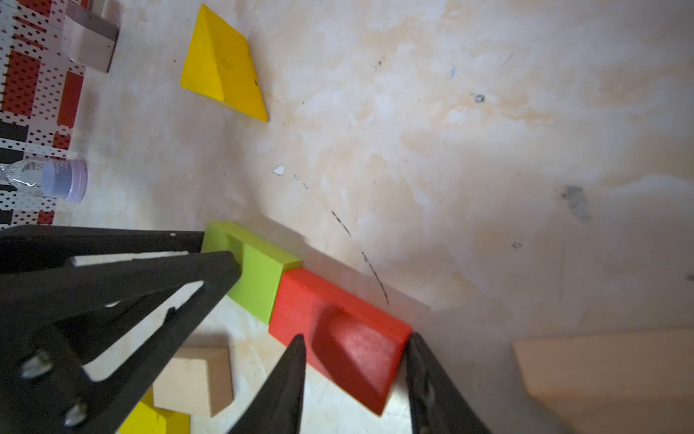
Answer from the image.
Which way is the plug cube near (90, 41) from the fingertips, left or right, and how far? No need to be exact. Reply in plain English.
The TCP must translate sideways to align with the plug cube near (90, 41), by 0.24 m left.
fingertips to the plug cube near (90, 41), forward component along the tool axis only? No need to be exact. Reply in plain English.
Looking down the gripper's axis, the fingertips are behind the plug cube near (90, 41) by 0.20 m.
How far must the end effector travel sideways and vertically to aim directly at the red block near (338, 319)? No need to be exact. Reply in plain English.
The lateral and vertical move bringing the gripper in line with the red block near (338, 319) is 0.00 m left and 0.01 m up.
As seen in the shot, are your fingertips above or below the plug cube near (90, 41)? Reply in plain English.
The fingertips appear below the plug cube near (90, 41) in the shot.
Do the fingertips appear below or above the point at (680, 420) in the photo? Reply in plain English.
In the photo, the fingertips are above the point at (680, 420).
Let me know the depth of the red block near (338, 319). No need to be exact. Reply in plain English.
The estimated depth of the red block near (338, 319) from the camera is 0.10 m.
